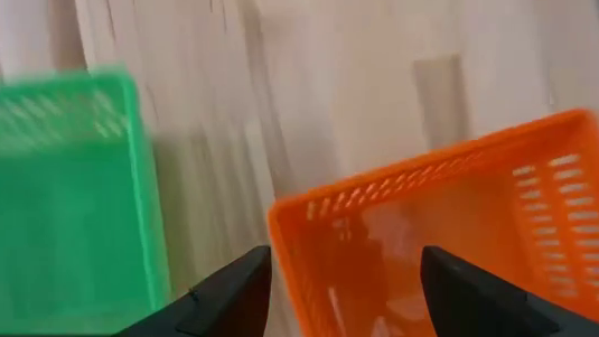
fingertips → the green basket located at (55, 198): 7.4 in
